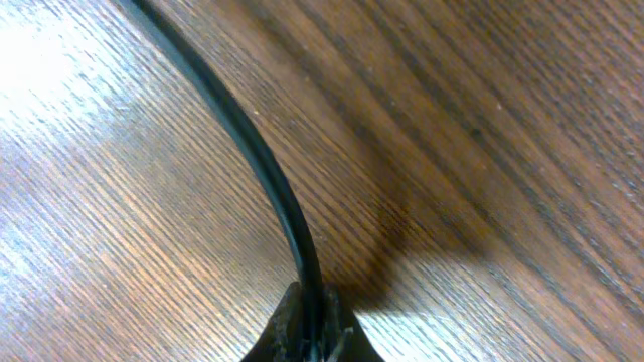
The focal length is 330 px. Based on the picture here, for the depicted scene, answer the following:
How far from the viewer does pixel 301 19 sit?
8.9 centimetres

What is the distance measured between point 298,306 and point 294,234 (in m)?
0.020

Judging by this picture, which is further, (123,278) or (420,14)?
(123,278)

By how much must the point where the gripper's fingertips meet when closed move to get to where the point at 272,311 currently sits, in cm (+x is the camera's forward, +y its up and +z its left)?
(0.7, -0.6, 1.4)

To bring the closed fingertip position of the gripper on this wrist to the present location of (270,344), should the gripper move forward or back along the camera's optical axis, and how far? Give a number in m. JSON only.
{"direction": "back", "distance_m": 0.034}

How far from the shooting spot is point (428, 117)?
0.087 metres

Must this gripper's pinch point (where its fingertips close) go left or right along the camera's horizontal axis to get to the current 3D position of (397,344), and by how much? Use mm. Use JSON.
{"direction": "right", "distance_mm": 24}

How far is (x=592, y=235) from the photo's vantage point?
0.085 m

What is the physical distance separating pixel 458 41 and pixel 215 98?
0.067m

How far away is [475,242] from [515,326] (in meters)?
0.027

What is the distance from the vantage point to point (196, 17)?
9.3 centimetres

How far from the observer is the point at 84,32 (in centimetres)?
9.8

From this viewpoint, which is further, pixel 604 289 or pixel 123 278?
pixel 123 278

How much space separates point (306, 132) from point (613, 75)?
7.8 centimetres

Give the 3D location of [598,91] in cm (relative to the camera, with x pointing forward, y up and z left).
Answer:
(8.0, 2.2, -6.9)

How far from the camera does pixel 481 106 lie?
8.5 centimetres

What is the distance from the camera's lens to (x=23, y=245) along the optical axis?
11.3cm

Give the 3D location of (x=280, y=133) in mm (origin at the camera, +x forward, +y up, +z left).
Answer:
(94, 13, 11)

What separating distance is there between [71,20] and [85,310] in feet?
0.313

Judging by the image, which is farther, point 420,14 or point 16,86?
point 16,86

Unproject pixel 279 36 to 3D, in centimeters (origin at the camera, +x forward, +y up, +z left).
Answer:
(9.0, 4.0, 1.1)

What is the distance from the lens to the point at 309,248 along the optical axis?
9.2 cm

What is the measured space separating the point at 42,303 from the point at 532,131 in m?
0.167

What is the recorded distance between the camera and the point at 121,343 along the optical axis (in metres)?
0.112

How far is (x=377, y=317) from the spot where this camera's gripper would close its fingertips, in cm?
1.9
